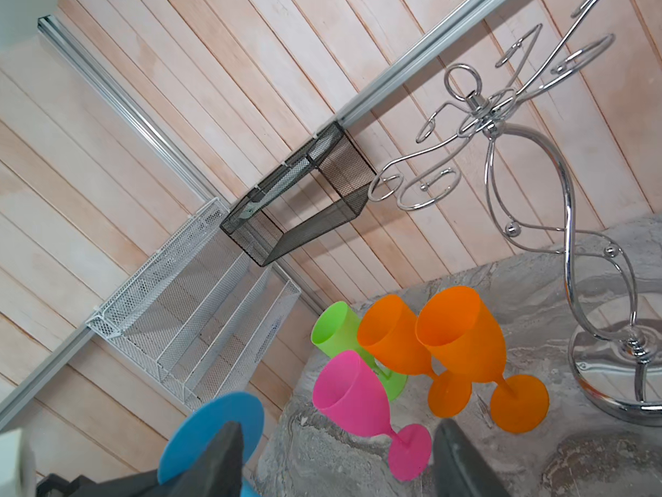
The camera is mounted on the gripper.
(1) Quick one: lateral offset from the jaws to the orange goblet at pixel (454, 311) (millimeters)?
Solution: right by 150 mm
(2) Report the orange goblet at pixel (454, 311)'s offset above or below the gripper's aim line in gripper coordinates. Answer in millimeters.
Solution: down by 198 mm
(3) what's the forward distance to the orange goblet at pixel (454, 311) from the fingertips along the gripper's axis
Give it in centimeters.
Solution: 30 cm
